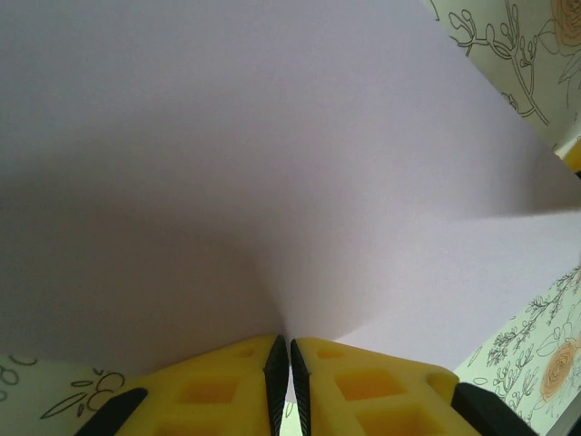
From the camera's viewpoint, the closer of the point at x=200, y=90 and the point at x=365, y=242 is the point at x=200, y=90.
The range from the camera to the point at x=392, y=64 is 9 cm.
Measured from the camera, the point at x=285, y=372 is 9 cm away.
